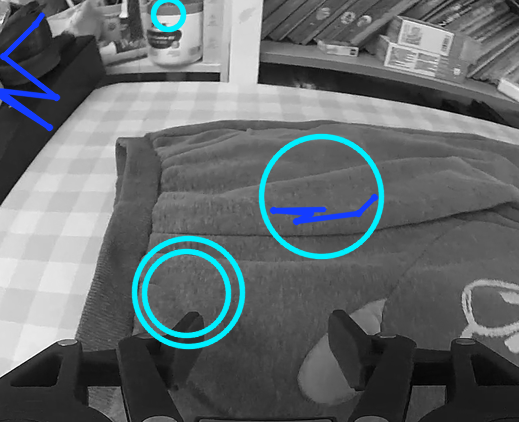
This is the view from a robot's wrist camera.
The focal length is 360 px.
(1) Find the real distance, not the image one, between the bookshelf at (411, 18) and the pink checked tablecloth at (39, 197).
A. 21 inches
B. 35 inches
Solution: A.
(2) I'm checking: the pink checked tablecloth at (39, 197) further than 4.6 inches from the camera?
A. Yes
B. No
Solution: A.
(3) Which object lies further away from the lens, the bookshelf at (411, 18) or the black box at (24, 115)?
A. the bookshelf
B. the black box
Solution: A.
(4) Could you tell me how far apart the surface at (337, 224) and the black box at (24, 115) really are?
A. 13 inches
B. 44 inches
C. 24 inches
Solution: A.
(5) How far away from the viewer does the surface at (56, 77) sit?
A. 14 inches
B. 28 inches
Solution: A.
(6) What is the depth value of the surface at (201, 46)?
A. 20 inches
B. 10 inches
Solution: A.
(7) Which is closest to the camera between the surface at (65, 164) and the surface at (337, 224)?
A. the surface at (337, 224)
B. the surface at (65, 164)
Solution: A.
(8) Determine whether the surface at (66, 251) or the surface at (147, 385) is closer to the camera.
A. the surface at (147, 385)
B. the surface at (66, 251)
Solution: A.
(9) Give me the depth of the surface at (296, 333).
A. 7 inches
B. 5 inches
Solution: A.
